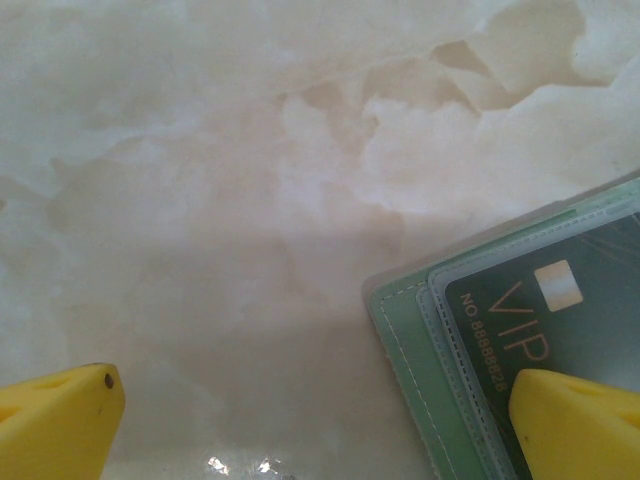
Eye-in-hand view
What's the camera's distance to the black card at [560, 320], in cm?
9.6 centimeters
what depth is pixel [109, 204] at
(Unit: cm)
10.5 centimeters
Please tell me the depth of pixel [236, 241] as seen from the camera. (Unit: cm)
10.4 centimeters
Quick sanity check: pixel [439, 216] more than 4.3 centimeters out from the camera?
yes
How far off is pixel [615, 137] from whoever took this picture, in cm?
10.2 centimeters
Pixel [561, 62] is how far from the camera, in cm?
10.2 centimeters
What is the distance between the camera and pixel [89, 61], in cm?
10.5 centimeters
